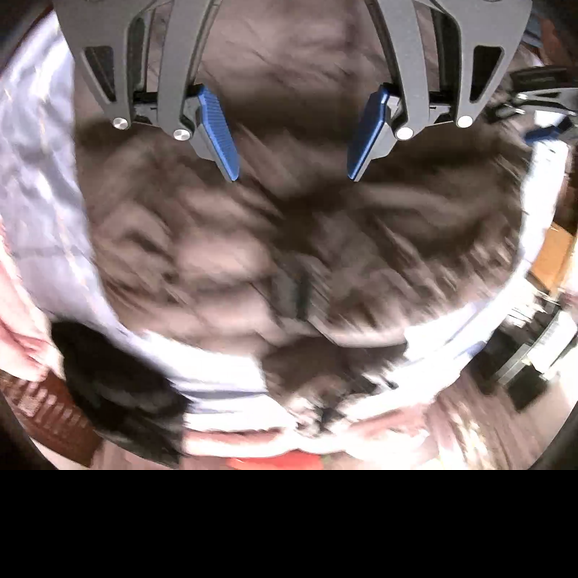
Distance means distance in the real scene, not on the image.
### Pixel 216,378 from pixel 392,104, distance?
roughly 22in

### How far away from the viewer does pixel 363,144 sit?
roughly 3in

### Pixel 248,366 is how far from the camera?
roughly 16in

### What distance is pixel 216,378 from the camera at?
roughly 16in

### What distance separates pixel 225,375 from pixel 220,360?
roughly 3in

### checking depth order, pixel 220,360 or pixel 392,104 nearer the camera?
pixel 392,104

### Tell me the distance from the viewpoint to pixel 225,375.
roughly 16in

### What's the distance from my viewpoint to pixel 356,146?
roughly 4in

